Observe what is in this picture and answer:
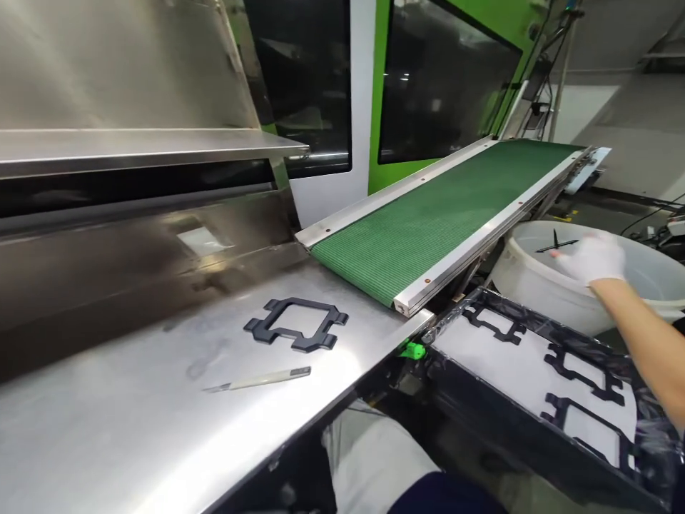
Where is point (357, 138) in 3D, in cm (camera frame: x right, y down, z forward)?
(5.1, -50.9, 75.7)

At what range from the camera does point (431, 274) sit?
478 millimetres

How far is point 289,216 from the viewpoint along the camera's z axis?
0.776m

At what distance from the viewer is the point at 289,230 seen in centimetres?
82.2

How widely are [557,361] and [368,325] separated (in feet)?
1.997

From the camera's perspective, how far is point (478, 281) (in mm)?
1737

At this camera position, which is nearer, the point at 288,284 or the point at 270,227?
the point at 288,284

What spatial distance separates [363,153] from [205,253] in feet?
2.103

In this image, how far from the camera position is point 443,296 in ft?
2.787

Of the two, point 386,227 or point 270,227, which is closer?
point 386,227

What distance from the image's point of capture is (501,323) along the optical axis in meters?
0.694

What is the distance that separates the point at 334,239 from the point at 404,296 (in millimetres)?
303

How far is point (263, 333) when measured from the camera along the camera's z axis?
0.520 meters

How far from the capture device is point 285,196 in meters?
0.717

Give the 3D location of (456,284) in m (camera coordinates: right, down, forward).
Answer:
(0.412, 0.133, 0.784)

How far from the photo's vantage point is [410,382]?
106.1 cm

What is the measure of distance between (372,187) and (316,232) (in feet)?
1.388

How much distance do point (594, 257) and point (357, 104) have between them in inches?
31.97

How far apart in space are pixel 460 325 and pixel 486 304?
0.165 metres

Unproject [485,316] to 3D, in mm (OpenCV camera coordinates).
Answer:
(491, 273, 725)
